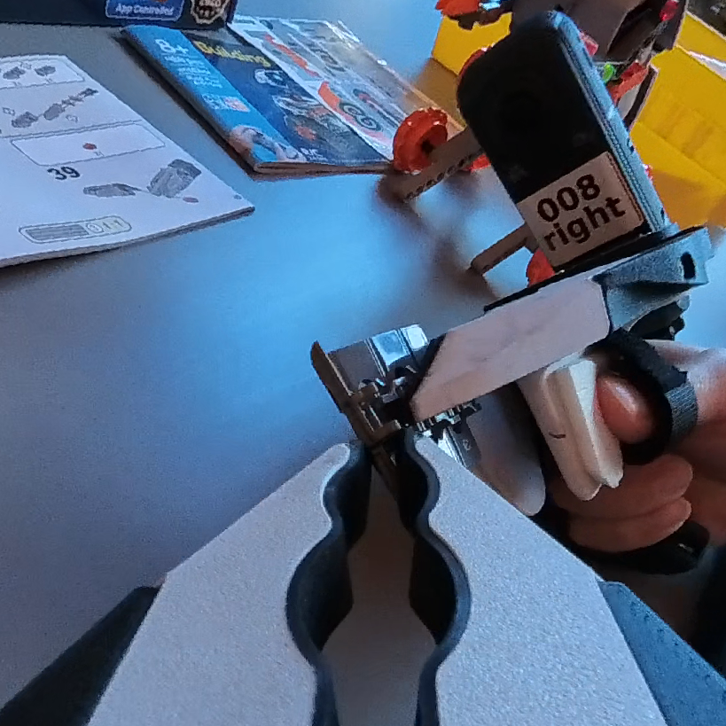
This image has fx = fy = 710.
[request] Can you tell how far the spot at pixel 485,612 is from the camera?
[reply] 8.5 cm
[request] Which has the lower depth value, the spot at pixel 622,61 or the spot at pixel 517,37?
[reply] the spot at pixel 517,37
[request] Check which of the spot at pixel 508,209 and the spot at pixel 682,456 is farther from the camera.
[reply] the spot at pixel 508,209
